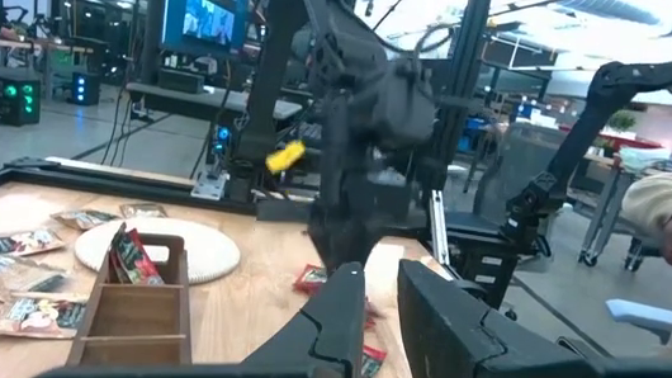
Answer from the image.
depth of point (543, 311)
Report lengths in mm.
About 2428mm.
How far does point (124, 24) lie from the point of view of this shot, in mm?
The camera is 4532mm from point (124, 24).
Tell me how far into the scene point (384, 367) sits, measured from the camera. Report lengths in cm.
Depth: 40.5cm.
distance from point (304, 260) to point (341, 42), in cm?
I get 31.9cm.
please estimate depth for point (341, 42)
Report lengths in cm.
42.0cm, roughly.
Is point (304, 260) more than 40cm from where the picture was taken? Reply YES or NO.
YES
